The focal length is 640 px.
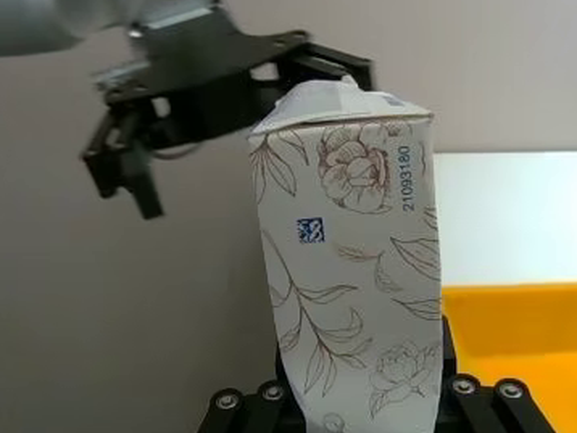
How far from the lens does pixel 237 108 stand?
31.0 centimetres

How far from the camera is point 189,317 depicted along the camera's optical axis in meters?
1.061

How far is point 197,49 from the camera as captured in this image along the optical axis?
0.342 metres

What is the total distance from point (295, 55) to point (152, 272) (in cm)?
75.8

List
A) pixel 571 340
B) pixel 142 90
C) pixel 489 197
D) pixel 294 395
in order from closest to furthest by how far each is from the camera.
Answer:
1. pixel 294 395
2. pixel 142 90
3. pixel 571 340
4. pixel 489 197

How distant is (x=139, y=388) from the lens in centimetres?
113.4

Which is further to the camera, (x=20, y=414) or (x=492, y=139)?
(x=20, y=414)

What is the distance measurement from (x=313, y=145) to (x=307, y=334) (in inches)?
1.68

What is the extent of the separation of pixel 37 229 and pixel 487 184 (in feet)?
2.193

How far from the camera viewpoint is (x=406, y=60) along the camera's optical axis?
87.9 centimetres

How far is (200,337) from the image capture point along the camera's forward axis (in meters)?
1.078

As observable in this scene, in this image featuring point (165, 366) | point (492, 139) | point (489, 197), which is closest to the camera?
point (489, 197)

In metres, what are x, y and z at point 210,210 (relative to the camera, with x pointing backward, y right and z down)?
(-0.971, -0.116, -0.008)

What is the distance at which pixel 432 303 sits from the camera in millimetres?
138

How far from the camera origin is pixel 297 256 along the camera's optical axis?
0.140m

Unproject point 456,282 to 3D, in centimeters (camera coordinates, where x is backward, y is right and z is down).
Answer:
(-63.7, 17.3, 6.8)

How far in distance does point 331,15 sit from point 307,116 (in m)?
0.763

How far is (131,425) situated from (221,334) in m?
0.280

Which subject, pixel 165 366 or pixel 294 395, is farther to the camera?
pixel 165 366

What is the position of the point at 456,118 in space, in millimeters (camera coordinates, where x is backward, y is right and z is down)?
(-914, 244, -142)

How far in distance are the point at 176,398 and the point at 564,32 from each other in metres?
0.870

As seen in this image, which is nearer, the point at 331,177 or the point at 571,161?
the point at 331,177

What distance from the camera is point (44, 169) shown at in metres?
0.949
